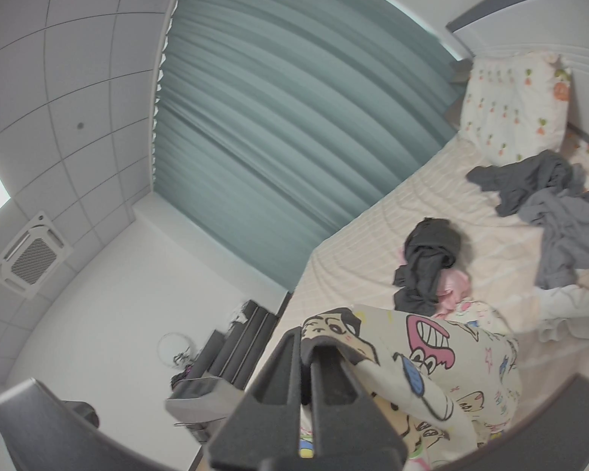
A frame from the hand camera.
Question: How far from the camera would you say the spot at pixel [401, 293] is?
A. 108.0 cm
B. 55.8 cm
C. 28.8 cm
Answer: B

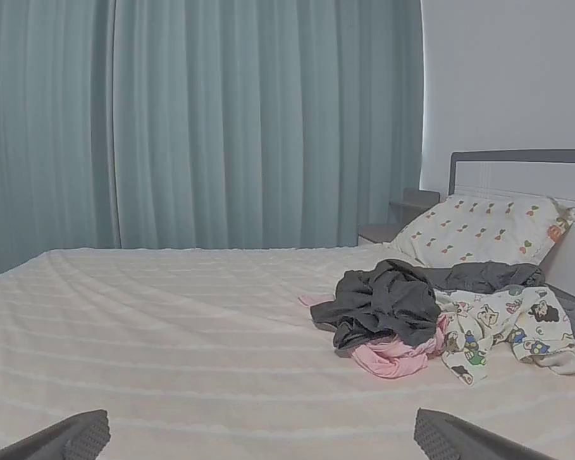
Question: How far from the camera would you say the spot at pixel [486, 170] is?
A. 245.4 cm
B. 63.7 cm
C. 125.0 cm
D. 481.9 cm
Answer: C

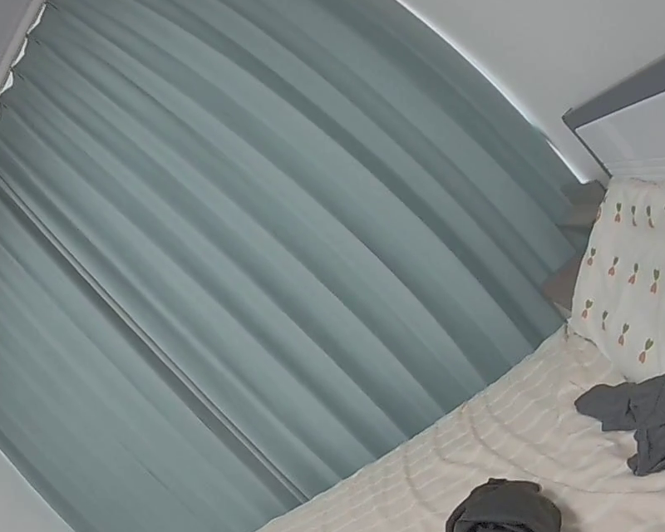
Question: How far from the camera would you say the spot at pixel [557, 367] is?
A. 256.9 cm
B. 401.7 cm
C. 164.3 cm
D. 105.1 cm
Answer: D

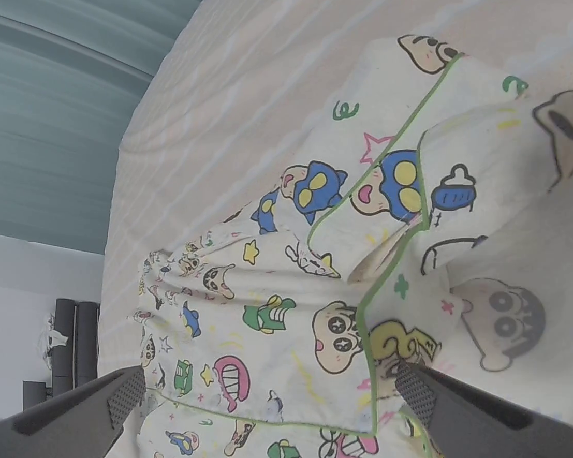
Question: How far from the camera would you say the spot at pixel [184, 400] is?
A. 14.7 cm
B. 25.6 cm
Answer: B

